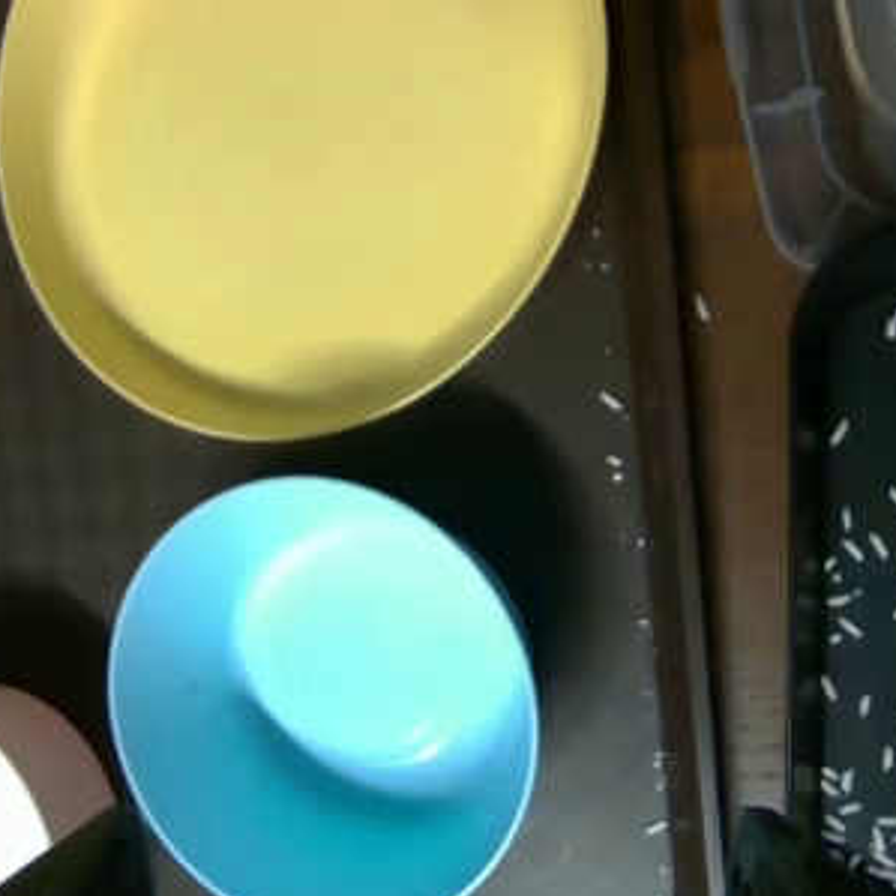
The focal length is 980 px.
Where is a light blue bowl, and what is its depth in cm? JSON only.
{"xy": [322, 672], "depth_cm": 29.3}
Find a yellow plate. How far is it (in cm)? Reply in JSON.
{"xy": [295, 166], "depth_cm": 27.9}
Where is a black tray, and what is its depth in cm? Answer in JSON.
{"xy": [1, 489], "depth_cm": 32.9}
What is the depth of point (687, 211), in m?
0.250
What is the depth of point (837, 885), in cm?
7.5
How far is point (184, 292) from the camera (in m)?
0.295
